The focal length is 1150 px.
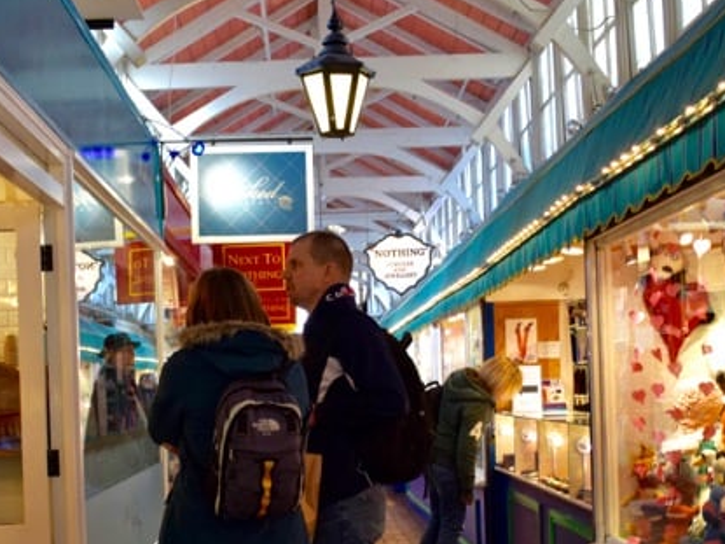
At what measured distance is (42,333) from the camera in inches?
185

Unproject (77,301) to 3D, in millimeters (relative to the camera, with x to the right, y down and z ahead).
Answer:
(-1232, 133, 4970)

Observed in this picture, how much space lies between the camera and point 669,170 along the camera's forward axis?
3452mm

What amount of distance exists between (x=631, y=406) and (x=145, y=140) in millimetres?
4016

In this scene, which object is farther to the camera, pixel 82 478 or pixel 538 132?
pixel 538 132

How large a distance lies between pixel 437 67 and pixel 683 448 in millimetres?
6869

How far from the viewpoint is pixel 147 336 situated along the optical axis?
7.30m

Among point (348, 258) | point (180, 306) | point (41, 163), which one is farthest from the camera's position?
point (180, 306)

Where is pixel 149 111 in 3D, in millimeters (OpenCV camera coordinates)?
(-1996, -1492, 10879)

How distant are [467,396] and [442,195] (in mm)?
11624

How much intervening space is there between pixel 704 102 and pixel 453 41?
29.0 feet

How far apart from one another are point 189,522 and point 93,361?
2479 mm

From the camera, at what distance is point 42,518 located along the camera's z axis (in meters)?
4.56

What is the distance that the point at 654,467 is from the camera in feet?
15.3

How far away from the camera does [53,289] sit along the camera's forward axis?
478 cm

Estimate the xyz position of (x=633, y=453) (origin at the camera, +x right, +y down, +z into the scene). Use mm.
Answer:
(1127, 759, 4746)

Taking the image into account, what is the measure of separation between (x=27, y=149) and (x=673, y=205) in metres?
2.41

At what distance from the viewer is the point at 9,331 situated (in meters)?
4.77

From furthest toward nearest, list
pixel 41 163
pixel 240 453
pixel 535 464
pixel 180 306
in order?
pixel 180 306 → pixel 535 464 → pixel 41 163 → pixel 240 453

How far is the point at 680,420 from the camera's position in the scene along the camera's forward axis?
450cm

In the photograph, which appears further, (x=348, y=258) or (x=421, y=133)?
(x=421, y=133)

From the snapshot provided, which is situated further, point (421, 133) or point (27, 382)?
point (421, 133)

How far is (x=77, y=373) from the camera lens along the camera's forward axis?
4.86 meters
